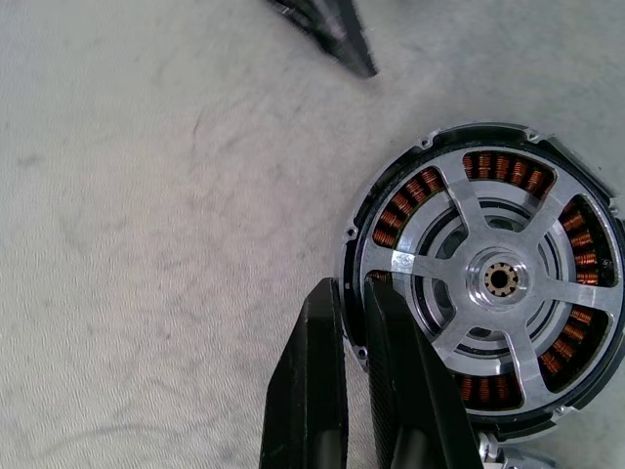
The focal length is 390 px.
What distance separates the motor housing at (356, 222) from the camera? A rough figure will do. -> I'd say 106 mm.
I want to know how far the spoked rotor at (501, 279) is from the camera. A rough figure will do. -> The spoked rotor at (501, 279) sits about 96 mm away.
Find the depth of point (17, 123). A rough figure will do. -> Point (17, 123) sits about 134 mm away.
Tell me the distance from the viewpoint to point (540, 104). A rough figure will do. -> It's 146 mm away.
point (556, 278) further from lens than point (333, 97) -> no
